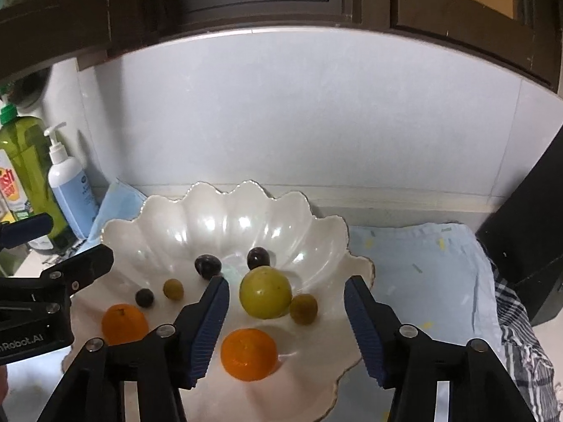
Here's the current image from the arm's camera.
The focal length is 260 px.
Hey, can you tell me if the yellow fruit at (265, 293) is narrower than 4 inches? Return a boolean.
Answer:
True
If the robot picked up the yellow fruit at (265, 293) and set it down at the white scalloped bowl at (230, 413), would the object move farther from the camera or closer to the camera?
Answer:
Closer.
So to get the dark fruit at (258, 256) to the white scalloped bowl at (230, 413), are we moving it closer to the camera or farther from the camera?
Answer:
Closer.
